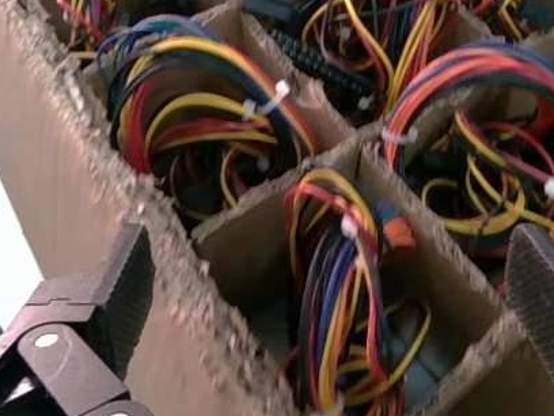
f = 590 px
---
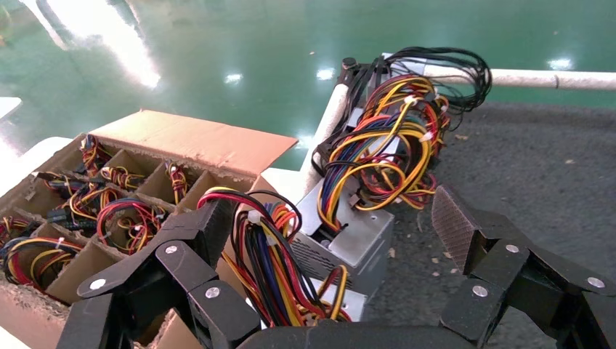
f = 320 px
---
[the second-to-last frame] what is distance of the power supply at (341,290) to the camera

20.2 cm

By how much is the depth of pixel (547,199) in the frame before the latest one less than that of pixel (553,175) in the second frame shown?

23.4 cm

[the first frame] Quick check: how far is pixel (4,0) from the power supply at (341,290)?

20.0 cm

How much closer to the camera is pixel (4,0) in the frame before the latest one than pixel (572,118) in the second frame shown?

24.7 cm

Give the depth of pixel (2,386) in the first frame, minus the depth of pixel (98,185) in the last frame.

-39.8 cm

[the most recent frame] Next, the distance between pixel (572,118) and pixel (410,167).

43.8 cm

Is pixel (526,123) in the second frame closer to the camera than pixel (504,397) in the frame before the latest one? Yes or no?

no

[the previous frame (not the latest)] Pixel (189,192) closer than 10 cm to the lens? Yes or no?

no

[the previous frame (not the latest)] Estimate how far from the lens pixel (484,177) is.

23.9 cm

